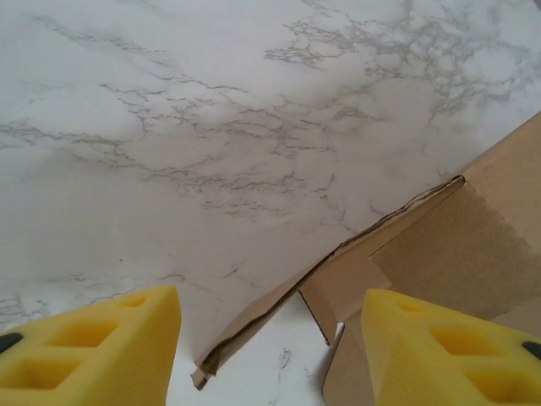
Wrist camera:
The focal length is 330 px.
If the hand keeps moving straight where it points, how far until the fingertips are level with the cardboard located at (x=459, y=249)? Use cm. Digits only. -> 3.5
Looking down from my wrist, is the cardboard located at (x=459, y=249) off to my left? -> nope
